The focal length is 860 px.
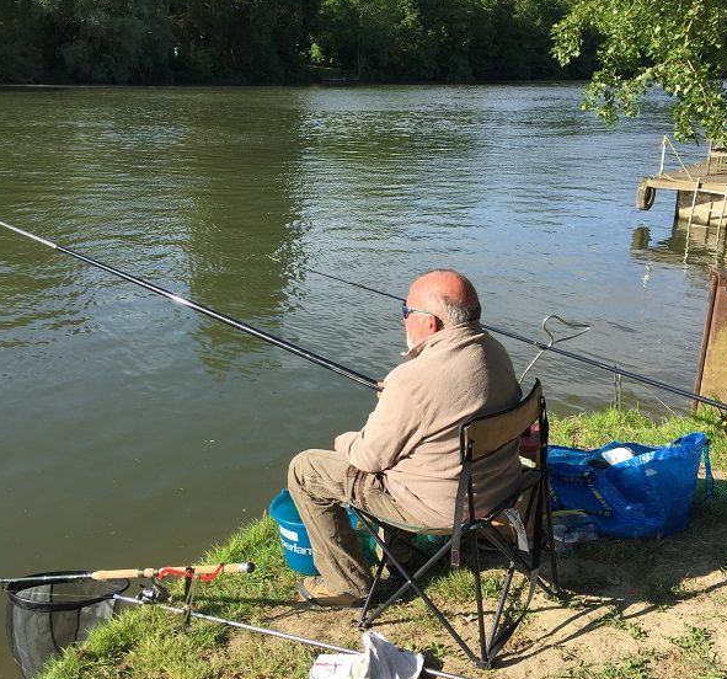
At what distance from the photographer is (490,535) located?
3477 millimetres

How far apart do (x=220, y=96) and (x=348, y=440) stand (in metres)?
49.5

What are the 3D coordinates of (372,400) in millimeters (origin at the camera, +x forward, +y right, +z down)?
(7702, 78, 547)

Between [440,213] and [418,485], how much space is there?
1377 cm

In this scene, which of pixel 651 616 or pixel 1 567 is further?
pixel 1 567

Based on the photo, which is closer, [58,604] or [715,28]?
[58,604]

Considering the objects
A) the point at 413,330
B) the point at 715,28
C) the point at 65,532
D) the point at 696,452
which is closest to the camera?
the point at 413,330

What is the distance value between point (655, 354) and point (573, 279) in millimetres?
3182

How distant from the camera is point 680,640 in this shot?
3.52 meters

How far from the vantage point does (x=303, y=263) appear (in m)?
12.6

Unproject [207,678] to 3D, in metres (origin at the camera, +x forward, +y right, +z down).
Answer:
(3.46, -0.63, 1.37)

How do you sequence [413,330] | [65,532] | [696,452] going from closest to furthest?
1. [413,330]
2. [696,452]
3. [65,532]

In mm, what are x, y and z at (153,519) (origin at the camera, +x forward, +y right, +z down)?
(5632, -1383, 1185)

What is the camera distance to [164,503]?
5.83 m

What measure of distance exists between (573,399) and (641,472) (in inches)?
140

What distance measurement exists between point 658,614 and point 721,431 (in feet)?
8.37

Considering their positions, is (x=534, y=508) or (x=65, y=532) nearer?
(x=534, y=508)

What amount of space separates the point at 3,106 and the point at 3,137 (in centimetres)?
1199

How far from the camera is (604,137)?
106ft

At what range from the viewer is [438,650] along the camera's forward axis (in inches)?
140

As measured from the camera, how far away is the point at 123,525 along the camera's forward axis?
18.2 feet

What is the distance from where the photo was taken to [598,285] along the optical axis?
12108mm

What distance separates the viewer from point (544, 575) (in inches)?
161
